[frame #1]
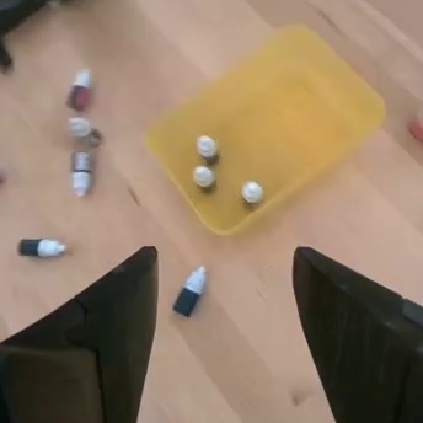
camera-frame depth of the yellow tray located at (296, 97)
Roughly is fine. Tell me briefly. That's 422mm.
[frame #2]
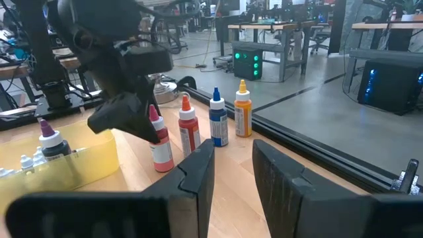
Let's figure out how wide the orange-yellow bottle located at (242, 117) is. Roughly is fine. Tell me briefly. It measures about 34mm.
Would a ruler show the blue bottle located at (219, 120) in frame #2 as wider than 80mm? no
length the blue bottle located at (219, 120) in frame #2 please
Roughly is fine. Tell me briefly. around 119mm
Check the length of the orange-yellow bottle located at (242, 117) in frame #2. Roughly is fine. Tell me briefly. Estimated 122mm.
